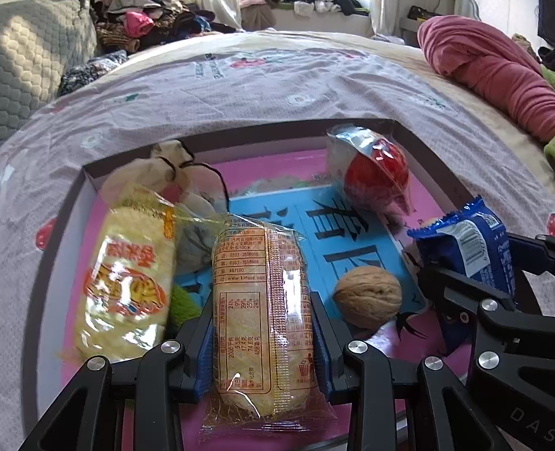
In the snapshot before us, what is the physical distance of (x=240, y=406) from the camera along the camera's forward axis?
0.072 meters

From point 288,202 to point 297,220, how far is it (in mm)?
18

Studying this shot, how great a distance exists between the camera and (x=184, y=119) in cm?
26.8

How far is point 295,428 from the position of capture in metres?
0.078

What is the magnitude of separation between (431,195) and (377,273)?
120 mm

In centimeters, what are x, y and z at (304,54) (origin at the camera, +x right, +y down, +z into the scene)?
(7.0, -41.7, 52.1)

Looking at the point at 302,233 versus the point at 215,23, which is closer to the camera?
the point at 302,233

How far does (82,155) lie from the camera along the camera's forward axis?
0.763 feet

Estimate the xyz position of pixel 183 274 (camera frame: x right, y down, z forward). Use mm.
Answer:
(-56, 29, 142)

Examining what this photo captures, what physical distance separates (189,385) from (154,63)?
34.65 inches

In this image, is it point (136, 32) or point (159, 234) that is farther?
point (136, 32)

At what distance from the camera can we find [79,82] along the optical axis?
62.5 cm

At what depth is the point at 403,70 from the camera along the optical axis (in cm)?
46.2

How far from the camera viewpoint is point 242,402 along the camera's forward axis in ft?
0.240

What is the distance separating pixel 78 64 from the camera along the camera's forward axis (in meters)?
0.713

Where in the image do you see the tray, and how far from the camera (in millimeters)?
(64,238), 140 millimeters

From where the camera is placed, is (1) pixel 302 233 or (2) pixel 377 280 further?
(1) pixel 302 233

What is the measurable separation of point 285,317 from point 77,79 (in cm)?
109.0
